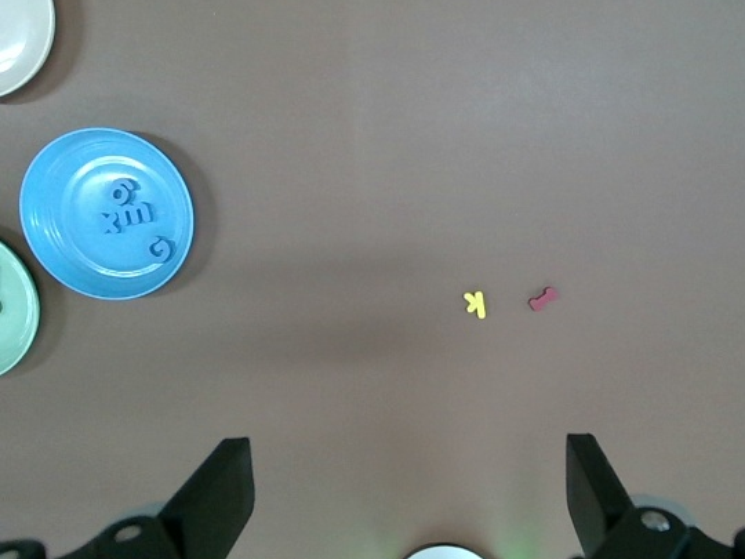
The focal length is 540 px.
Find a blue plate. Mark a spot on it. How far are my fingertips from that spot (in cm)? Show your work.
Where the fingertips would meet: at (409, 445), depth ≈ 16.4 cm
Blue plate: at (105, 199), depth ≈ 62.0 cm
Ahead = object depth - fingertip depth = 62.0 - 16.4 = 45.6 cm
Right of the fingertips ≈ -38.6 cm
Down from the fingertips ≈ -12.0 cm
Straight-line distance = sqrt(ahead^2 + right^2 + down^2) = sqrt(45.6^2 + (-38.6)^2 + (-12.0)^2) = 60.9 cm
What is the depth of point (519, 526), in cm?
70.3
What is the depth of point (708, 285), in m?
0.646
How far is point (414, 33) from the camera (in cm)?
59.9
